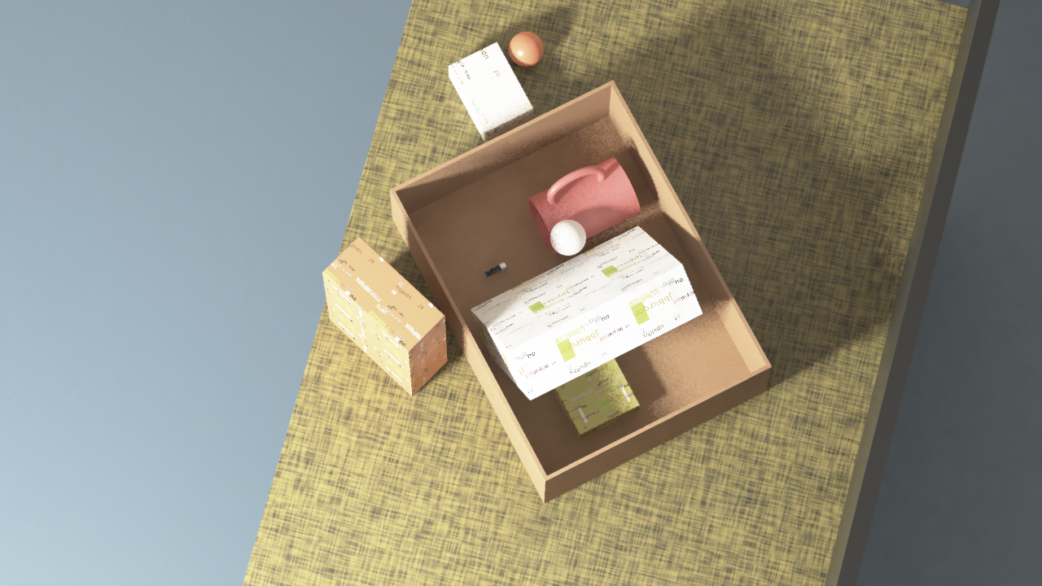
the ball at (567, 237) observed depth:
4.6 meters.
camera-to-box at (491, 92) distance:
4.7 meters.
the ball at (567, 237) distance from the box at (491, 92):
0.2 meters.
